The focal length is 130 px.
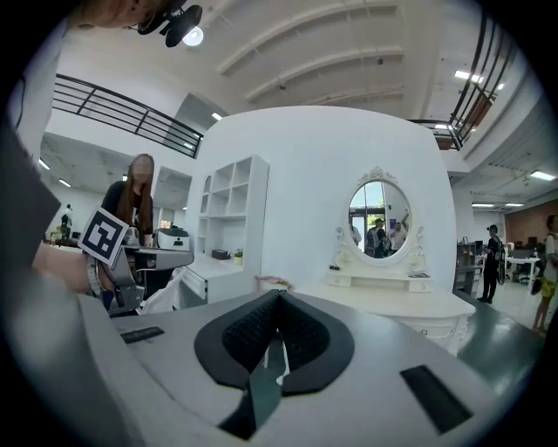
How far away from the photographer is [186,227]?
237.7cm

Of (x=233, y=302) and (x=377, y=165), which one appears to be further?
(x=377, y=165)

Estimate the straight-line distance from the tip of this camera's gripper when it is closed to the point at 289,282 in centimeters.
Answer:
112.5

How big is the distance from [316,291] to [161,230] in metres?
2.440

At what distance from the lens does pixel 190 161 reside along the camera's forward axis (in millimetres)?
2707

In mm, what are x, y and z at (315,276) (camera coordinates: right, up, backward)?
(292, -438, -1014)

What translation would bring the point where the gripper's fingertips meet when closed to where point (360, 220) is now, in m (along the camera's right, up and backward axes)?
(0.604, 0.071, -0.774)

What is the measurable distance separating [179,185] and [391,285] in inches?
176.35

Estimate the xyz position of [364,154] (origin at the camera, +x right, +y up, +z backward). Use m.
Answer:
(0.728, 0.579, -0.934)

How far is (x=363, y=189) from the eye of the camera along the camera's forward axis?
898mm

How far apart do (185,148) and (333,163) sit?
3.698 meters

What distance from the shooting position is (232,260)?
140.0cm

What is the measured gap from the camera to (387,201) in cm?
79.9

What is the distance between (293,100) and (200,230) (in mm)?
5552

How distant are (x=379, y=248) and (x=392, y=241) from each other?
107 millimetres

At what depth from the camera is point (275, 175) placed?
54.50 inches

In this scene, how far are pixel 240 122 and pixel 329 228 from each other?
2392 mm

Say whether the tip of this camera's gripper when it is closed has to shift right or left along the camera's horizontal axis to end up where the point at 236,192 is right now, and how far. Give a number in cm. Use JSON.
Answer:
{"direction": "left", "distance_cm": 45.8}

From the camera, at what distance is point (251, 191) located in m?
1.204

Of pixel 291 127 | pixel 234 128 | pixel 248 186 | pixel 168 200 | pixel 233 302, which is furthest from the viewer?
pixel 168 200

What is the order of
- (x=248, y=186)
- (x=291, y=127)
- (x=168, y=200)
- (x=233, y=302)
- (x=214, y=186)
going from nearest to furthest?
1. (x=233, y=302)
2. (x=248, y=186)
3. (x=291, y=127)
4. (x=214, y=186)
5. (x=168, y=200)

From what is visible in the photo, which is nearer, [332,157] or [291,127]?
[332,157]

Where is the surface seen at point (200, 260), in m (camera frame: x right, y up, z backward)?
(-0.834, -0.401, -1.248)

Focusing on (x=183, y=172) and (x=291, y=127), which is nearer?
(x=291, y=127)

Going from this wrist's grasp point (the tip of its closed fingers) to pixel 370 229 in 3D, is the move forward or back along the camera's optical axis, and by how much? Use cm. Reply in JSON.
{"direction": "forward", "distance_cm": 72.9}

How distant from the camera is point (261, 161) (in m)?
1.328

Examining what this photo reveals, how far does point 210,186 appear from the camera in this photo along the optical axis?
155.8 centimetres
